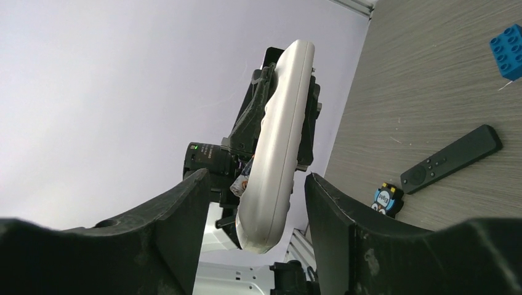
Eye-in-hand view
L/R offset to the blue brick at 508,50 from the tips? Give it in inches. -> 12.2 in right.
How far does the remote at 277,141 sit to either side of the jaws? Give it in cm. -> 1.0 cm right.
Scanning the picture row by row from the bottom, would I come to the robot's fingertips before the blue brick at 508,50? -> Yes.
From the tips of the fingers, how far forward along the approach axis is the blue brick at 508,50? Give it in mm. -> 223 mm.
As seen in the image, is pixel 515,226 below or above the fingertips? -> Below.
